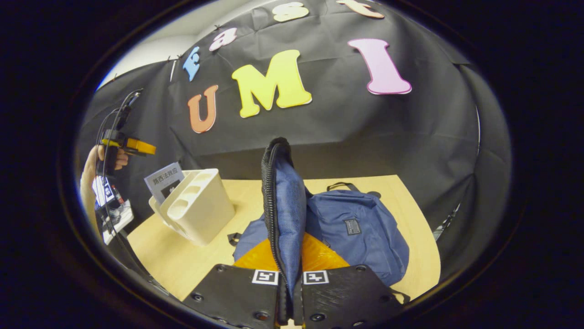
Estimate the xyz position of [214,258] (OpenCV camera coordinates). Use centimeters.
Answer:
(-21.3, 25.7, 32.8)

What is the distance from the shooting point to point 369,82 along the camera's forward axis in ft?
1.327

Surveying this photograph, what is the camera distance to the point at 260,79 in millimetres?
570

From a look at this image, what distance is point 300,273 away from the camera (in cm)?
7.5

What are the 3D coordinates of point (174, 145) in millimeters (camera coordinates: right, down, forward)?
(-1030, -334, 1025)

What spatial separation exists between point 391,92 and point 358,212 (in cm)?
51.6

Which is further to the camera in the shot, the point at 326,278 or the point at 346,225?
the point at 346,225

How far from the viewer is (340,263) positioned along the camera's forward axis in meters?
0.080

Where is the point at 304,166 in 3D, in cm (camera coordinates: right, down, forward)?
(6.4, -6.1, 66.8)

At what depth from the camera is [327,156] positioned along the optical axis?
1.996ft

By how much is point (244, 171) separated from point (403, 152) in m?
0.798

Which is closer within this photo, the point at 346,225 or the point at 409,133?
the point at 346,225

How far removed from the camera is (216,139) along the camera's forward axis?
31.68 inches

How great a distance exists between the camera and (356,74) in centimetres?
40.9

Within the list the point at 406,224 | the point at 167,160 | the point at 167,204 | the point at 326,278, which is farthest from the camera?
the point at 167,160

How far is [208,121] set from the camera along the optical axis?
78.2cm

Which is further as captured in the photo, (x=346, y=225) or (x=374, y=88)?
(x=374, y=88)

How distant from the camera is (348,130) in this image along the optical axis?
52.8 centimetres

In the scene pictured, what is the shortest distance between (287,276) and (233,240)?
37.6 cm

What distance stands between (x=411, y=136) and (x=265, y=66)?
2.438ft

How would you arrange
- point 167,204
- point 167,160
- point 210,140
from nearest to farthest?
point 167,204 → point 210,140 → point 167,160

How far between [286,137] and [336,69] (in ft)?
1.337

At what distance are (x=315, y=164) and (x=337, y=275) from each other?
60.2 centimetres
